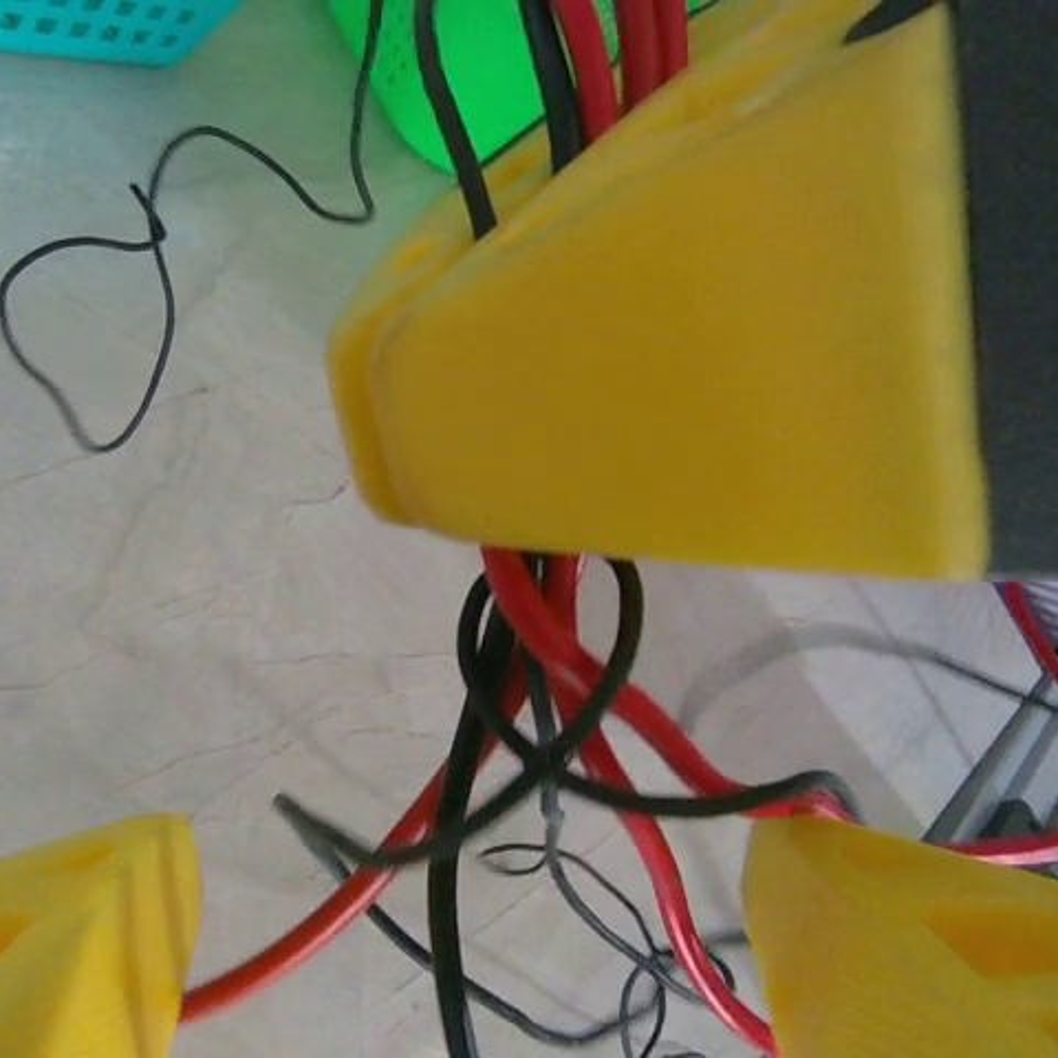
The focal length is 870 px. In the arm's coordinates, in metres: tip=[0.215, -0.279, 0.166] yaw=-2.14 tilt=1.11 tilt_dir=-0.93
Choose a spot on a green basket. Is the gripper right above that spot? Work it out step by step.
Green basket: at (479, 31)
Going straight down, the gripper lands at: (93, 961)
Gap right in the picture ~ 0.050 m
Gap up in the picture ~ 0.295 m
Picture right, in the arm's axes = (cos(yaw), sin(yaw)) = (cos(-2.14), sin(-2.14)) = (-0.539, -0.842)
Picture up, in the arm's axes = (-sin(yaw), cos(yaw)) = (0.842, -0.539)
Move = gap right * picture right + gap up * picture up = 0.050 * (-0.539, -0.842) + 0.295 * (0.842, -0.539) = (0.221, -0.201) m
Goal = tip + move = (0.215, -0.279) + (0.221, -0.201) = (0.436, -0.480) m
Length of the move = sqrt(0.221**2 + (-0.201)**2) = 0.299 m
Lined up (within 0.02 m)? 0.299 >= 0.02, so no
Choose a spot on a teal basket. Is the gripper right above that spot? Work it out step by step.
Teal basket: at (82, 34)
Going straight down, the gripper lands at: (93, 961)
Gap right in the picture ~ -0.066 m
Gap up in the picture ~ 0.265 m
Picture right, in the arm's axes = (cos(yaw), sin(yaw)) = (cos(-2.14), sin(-2.14)) = (-0.539, -0.842)
Picture up, in the arm's axes = (-sin(yaw), cos(yaw)) = (0.842, -0.539)
Move = gap right * picture right + gap up * picture up = -0.066 * (-0.539, -0.842) + 0.265 * (0.842, -0.539) = (0.259, -0.087) m
Goal = tip + move = (0.215, -0.279) + (0.259, -0.087) = (0.474, -0.366) m
Length of the move = sqrt(0.259**2 + (-0.087)**2) = 0.273 m
Lined up (within 0.02 m)? 0.273 >= 0.02, so no
